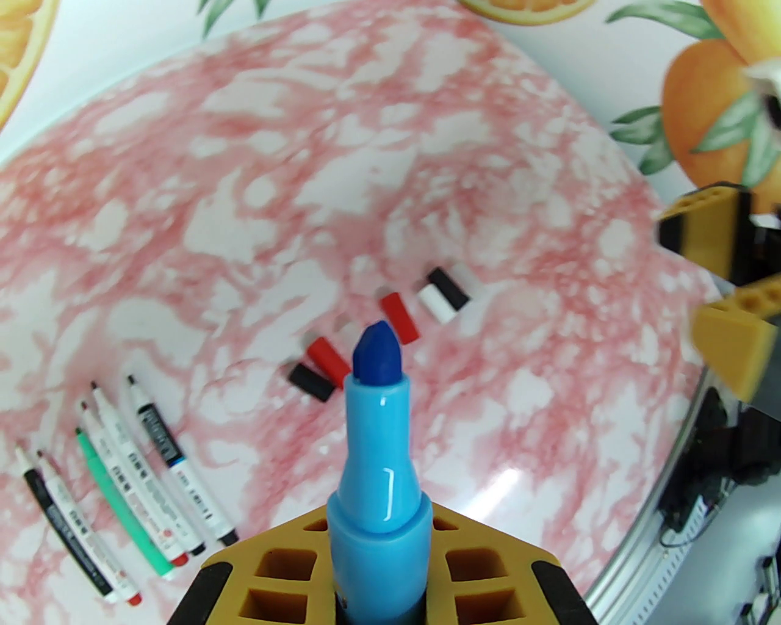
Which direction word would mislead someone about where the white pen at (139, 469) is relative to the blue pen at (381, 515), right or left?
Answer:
right
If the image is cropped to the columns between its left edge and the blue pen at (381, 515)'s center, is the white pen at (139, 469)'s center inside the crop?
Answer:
yes
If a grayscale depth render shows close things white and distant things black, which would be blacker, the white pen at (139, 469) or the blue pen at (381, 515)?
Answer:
the white pen
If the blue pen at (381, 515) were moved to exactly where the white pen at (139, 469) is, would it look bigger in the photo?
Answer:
no
